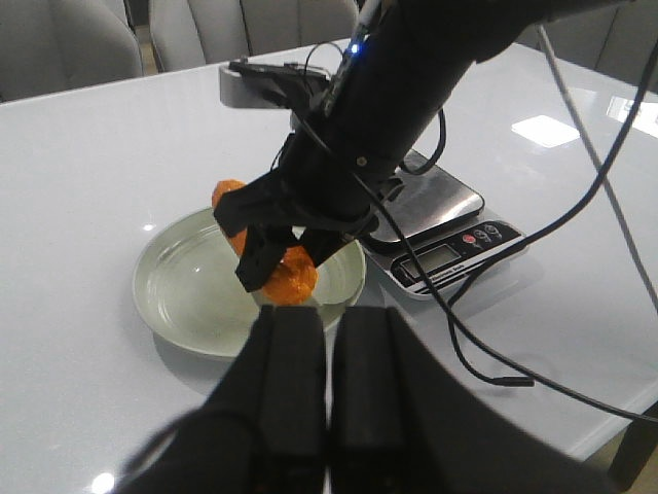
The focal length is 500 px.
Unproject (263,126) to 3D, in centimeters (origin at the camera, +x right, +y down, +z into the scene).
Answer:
(-9.3, -13.7, 70.8)

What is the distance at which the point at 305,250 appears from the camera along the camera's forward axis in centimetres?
37.7

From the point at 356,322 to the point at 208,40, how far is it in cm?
113.6

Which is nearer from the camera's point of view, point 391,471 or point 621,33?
point 391,471

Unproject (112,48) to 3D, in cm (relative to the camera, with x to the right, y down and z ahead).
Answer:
(-41.1, -33.1, 96.2)

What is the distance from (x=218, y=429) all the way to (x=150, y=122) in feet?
2.31

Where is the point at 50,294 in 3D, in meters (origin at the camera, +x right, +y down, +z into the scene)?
(-0.243, 0.062, 0.444)

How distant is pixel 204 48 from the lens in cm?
111.8

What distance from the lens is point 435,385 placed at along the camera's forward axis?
0.265 ft

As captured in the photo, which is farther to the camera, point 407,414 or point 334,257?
point 334,257

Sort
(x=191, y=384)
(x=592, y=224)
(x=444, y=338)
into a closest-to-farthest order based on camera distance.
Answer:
(x=191, y=384) → (x=444, y=338) → (x=592, y=224)

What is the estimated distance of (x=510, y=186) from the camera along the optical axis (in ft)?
1.95

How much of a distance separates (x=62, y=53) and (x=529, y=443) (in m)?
1.11

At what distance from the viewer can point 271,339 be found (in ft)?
0.32

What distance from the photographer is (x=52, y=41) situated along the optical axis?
37.80 inches

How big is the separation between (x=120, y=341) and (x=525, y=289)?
1.145ft

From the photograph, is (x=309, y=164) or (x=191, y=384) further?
(x=191, y=384)

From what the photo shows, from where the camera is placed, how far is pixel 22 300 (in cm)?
43.9

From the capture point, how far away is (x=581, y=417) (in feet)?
1.18

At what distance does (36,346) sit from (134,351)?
0.258 feet

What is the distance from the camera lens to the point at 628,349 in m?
0.41

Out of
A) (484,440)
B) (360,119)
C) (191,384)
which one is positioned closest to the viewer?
(484,440)

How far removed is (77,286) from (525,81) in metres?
0.73
